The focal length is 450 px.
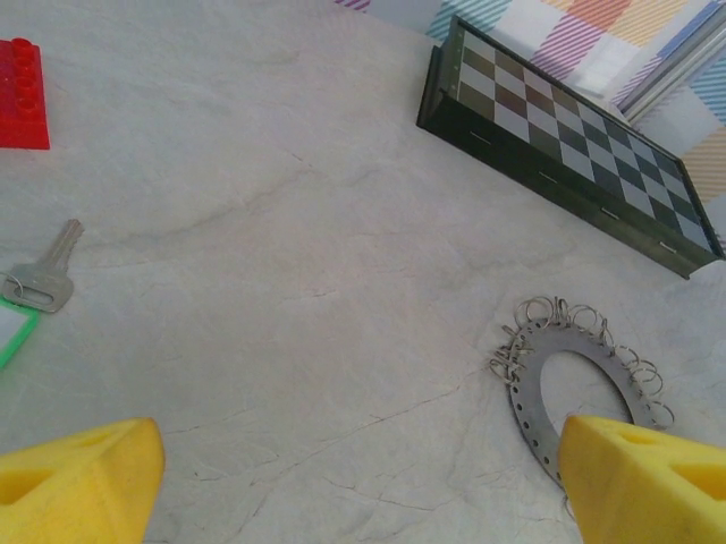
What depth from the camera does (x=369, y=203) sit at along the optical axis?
0.33 metres

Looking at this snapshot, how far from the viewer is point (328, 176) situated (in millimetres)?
329

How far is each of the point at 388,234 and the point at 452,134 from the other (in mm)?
156

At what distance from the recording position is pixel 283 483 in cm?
20.4

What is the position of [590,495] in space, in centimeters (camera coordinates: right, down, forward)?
(4.4, 4.2, 8.2)

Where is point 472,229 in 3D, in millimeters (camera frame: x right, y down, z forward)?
(96, -37, 370)

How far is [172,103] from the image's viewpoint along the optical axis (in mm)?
302

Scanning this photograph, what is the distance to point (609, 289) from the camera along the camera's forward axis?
1.353ft

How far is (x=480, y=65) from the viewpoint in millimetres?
461

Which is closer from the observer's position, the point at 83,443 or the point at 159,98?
the point at 83,443

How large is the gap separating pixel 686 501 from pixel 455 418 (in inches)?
8.30

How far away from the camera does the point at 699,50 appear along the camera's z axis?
663 mm

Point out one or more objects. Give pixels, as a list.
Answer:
- keyring (567,391)

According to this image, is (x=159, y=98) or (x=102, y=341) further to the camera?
(x=159, y=98)

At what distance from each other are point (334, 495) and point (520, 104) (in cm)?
40.7

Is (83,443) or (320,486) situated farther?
(320,486)

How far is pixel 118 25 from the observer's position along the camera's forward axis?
1.049 ft

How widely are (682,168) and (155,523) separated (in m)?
0.66
